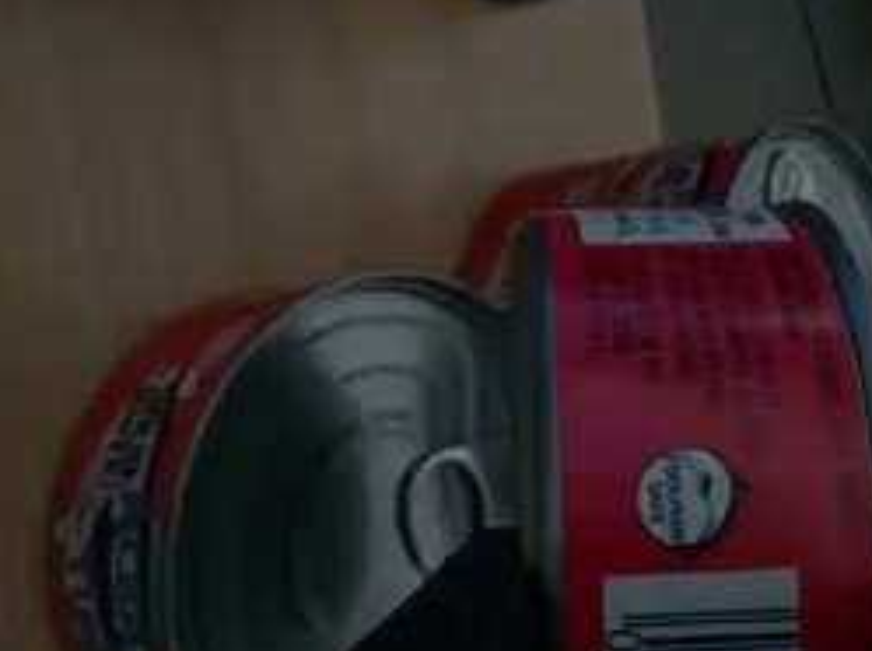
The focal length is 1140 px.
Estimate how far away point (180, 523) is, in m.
0.145
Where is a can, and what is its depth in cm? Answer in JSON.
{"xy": [712, 474], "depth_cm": 9.4}
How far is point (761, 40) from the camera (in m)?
2.133
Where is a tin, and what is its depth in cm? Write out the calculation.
Location: (285, 474)
Endpoints: (61, 647), (481, 303)
Size in pixels = √((481 − 61)² + (647 − 303)²) = 543 px
Actual size ≈ 8.1 cm
Distance from the camera = focal length × actual size / size in pixels = 1140 × 8.1 / 543 = 17.0 cm
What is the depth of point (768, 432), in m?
0.096
